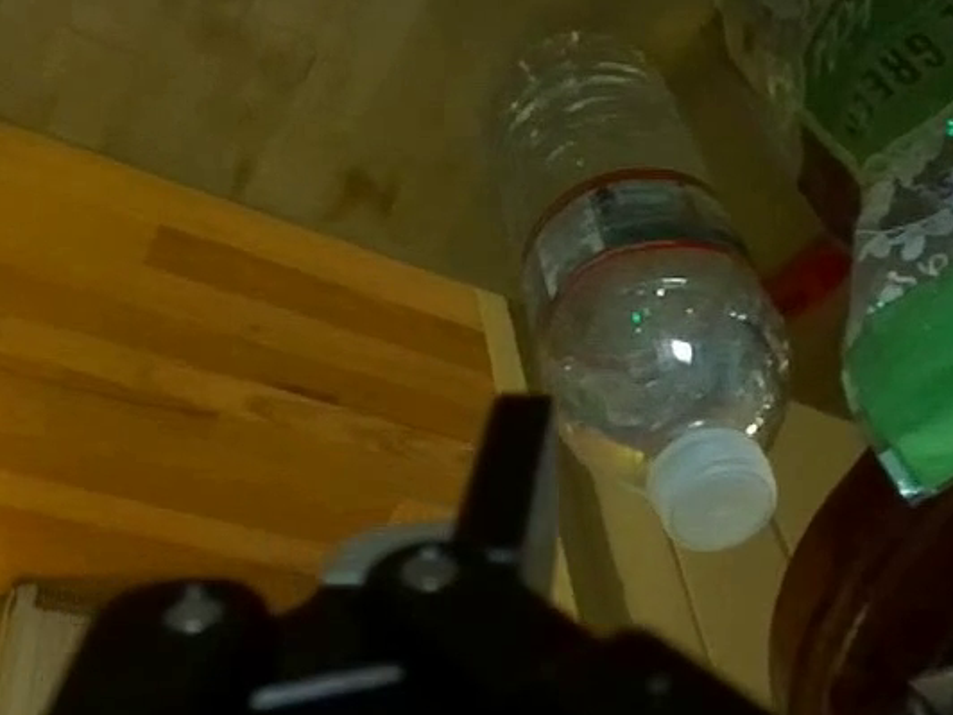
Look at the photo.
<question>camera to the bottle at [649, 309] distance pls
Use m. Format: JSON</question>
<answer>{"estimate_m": 0.314}</answer>
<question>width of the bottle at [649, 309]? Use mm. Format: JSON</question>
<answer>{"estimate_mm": 56}</answer>
